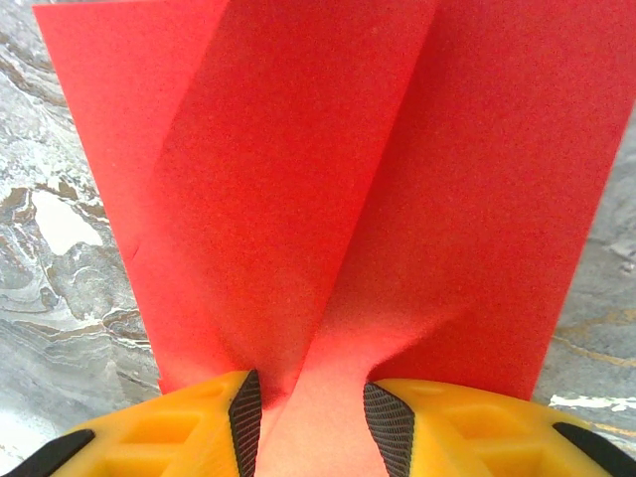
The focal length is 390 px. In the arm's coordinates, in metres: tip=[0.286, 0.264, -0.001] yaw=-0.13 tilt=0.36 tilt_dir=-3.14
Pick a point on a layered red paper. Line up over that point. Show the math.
Layered red paper: at (350, 189)
Going straight down, the gripper lands at: (323, 385)
Gap right in the picture ≈ 0.007 m
Gap up in the picture ≈ 0.053 m
Picture right, in the arm's axes = (cos(yaw), sin(yaw)) = (cos(-0.13), sin(-0.13)) = (0.992, -0.130)
Picture up, in the arm's axes = (-sin(yaw), cos(yaw)) = (0.130, 0.992)
Move = gap right × picture right + gap up × picture up = 0.007 × (0.992, -0.130) + 0.053 × (0.130, 0.992) = (0.014, 0.052) m
New position = tip + move = (0.286, 0.264) + (0.014, 0.052) = (0.300, 0.316) m
Distance to move = √(0.014² + 0.052²) = 0.054 m
Lined up before moving (within 0.02 m)? 0.054 ≥ 0.02, so no
